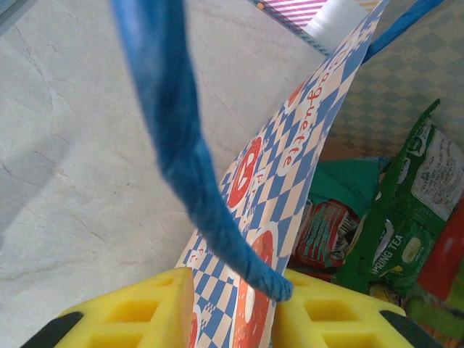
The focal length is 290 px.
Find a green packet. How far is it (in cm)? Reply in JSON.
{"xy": [421, 188], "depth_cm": 19.0}
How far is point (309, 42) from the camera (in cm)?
47.9
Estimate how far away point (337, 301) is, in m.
0.069
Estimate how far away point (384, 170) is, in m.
0.229
